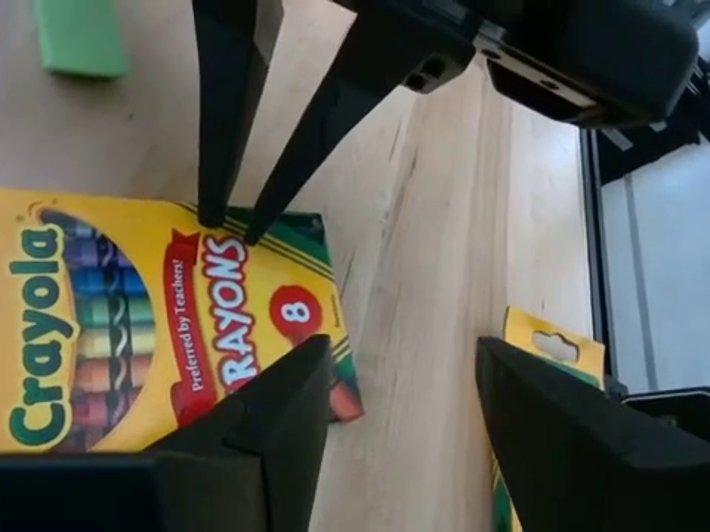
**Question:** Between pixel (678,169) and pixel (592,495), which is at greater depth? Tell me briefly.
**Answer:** It would be pixel (678,169).

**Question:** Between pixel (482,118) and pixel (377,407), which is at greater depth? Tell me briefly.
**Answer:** It would be pixel (482,118).

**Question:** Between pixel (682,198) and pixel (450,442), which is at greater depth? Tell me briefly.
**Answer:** It would be pixel (682,198).

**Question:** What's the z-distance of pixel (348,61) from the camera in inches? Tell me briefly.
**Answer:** That's 4.9 inches.

